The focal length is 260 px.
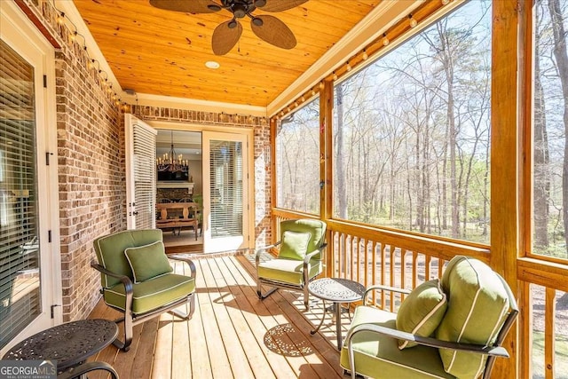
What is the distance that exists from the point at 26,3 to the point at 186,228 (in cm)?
657

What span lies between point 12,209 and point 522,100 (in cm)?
336

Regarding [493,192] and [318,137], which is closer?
[493,192]

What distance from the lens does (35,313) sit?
6.66 feet

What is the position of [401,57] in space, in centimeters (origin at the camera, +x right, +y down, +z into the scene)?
(107, -120, 236)

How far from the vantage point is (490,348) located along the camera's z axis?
1.19m

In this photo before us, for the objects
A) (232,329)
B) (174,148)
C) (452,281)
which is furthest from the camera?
(174,148)

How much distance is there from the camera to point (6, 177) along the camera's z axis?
1739 mm

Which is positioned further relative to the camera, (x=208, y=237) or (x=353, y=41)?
(x=208, y=237)

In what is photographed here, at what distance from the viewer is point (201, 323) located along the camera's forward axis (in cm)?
256

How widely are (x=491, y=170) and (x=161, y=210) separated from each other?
6314mm

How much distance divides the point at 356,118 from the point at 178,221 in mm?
5082

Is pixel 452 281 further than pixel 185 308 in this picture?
No

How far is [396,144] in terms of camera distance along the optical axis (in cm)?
242

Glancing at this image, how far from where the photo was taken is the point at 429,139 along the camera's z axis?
210cm

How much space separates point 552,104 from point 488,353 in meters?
1.38

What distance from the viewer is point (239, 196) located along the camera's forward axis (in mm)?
5145

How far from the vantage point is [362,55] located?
8.61 ft

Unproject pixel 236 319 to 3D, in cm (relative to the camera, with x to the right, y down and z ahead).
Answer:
(-48, 132, 262)

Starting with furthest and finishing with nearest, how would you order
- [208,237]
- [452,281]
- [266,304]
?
[208,237] > [266,304] > [452,281]

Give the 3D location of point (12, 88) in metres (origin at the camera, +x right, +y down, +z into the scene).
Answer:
(-1.89, -0.70, 1.80)

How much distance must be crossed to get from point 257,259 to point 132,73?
3071mm

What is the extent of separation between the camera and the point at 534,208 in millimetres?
1513
